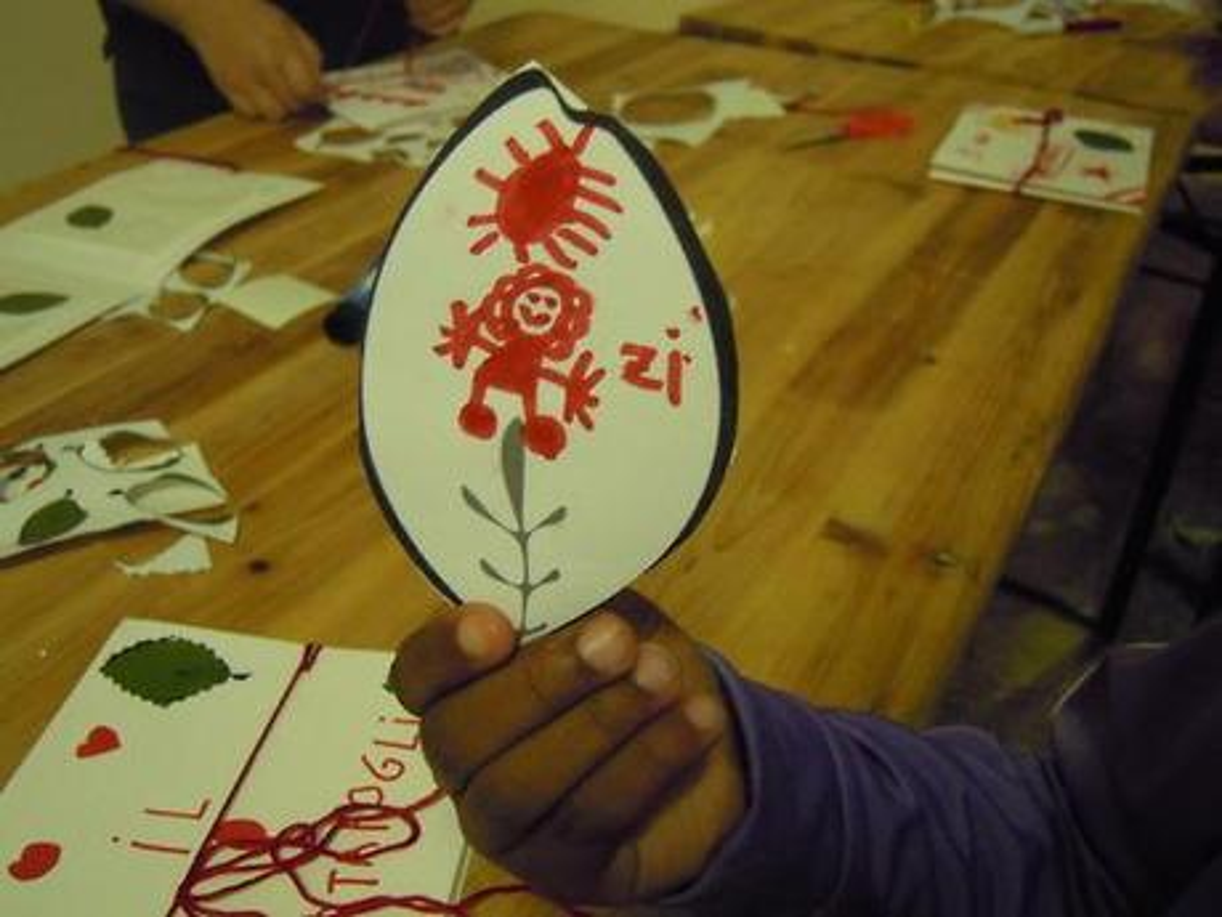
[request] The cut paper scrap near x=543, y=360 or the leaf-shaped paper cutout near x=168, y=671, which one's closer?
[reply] cut paper scrap
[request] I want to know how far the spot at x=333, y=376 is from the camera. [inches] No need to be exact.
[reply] 28
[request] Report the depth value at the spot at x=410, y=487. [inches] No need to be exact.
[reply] 19
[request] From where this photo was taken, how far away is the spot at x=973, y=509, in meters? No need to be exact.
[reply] 0.63
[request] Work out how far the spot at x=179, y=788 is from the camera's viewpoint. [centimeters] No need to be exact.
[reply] 52
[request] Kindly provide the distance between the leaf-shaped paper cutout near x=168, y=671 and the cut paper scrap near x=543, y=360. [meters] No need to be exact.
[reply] 0.19
